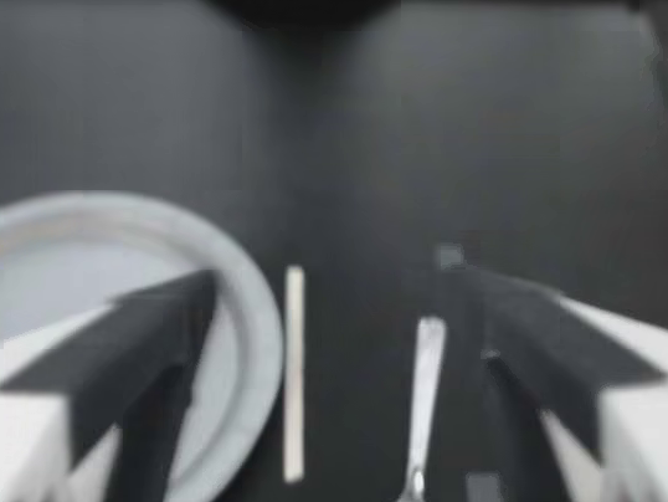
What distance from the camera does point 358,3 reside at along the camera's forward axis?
0.70 metres

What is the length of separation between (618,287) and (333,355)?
198 mm

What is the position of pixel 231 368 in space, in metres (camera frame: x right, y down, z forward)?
(-0.062, 0.071, 0.481)

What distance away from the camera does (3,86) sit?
62.3cm

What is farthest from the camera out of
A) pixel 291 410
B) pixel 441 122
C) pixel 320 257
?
pixel 441 122

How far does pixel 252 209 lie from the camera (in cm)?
55.7

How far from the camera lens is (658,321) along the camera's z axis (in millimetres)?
513

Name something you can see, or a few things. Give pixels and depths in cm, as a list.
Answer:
- plate (75,264): 51.9 cm
- fork (419,423): 46.6 cm

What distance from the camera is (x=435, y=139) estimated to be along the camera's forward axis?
604 mm

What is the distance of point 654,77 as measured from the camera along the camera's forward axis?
0.65 meters

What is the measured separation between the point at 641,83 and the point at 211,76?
1.155ft

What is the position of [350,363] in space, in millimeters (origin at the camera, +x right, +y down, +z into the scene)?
(10, 69, 489)

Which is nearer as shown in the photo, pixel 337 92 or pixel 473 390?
pixel 473 390

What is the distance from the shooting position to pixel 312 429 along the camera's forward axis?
463 millimetres

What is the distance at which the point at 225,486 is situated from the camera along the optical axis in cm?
43.9

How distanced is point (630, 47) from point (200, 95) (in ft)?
1.20

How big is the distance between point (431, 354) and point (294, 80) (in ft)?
0.87

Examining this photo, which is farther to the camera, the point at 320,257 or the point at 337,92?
the point at 337,92
